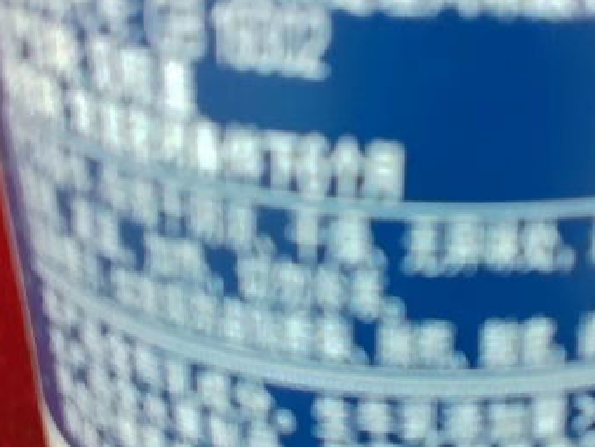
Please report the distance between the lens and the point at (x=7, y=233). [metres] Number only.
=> 0.376
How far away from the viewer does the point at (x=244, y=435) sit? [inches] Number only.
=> 2.3
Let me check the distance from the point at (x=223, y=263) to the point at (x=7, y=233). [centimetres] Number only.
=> 33.4
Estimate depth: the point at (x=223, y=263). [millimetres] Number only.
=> 56
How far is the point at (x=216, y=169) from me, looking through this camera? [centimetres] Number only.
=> 5.5
